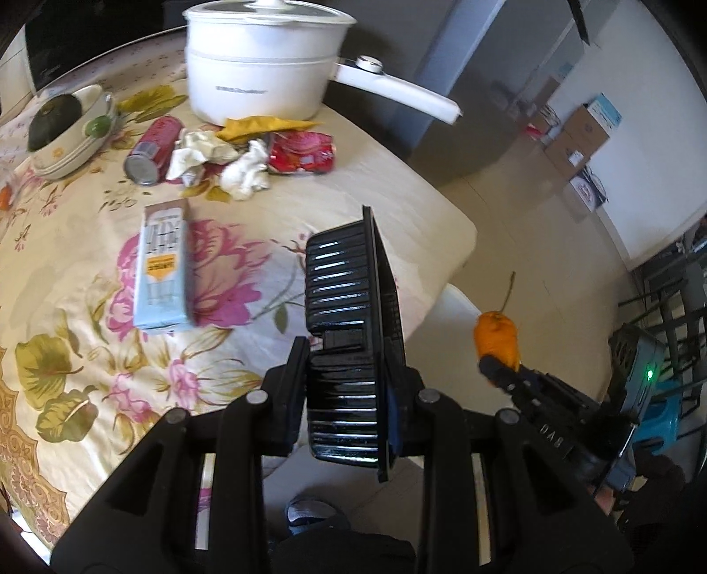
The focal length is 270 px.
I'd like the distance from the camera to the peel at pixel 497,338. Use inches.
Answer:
Approximately 7.6in.
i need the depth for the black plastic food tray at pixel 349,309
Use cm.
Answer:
Approximately 11.7cm.
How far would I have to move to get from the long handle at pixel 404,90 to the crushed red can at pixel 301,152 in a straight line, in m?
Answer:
Approximately 0.192m.
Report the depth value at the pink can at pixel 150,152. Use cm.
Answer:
Approximately 21.5cm.
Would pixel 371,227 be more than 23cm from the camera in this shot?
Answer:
No.
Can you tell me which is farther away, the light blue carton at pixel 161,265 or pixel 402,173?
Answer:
Pixel 402,173.
